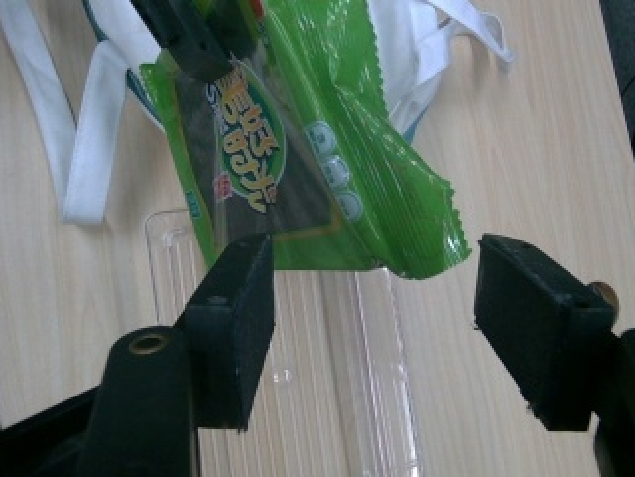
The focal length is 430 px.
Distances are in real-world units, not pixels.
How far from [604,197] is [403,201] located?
40.8 centimetres

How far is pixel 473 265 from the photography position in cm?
39.2

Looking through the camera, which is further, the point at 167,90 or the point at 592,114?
the point at 592,114

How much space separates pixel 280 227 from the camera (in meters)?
0.160

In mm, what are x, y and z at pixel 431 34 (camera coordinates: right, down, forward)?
(85, -151, 316)

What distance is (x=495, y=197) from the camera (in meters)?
0.404

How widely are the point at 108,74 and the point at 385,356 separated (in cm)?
29.1

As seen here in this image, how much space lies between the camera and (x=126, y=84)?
0.274m

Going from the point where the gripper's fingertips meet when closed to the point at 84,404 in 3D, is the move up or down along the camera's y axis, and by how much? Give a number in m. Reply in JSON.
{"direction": "down", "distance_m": 0.019}

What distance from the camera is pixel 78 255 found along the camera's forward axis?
1.082 feet

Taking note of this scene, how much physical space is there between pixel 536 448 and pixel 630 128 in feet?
4.064

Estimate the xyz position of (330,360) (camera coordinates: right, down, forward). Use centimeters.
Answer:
(1.1, 10.1, 35.6)

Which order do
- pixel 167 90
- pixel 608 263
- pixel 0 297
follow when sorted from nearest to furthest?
pixel 167 90, pixel 0 297, pixel 608 263

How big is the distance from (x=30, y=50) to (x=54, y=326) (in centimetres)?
21.0

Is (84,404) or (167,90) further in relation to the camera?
(167,90)

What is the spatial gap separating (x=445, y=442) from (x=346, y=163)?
0.326 m

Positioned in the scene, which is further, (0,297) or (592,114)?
(592,114)

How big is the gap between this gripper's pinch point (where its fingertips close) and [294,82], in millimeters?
59

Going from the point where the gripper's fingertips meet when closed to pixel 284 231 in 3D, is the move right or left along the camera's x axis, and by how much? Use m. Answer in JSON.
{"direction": "left", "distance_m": 0.026}

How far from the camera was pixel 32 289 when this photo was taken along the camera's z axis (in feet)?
1.055

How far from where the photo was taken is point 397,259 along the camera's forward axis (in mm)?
130

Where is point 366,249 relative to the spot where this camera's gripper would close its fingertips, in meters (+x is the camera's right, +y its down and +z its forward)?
(0.001, -0.003, 0.022)

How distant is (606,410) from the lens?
0.068 meters

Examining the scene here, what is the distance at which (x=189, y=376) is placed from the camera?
61 mm

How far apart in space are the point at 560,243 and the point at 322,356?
0.850 ft

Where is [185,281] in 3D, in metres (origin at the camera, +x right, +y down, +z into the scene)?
(-0.102, 0.033, 0.342)

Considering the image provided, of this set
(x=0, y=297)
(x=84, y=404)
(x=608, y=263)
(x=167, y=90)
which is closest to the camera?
(x=84, y=404)
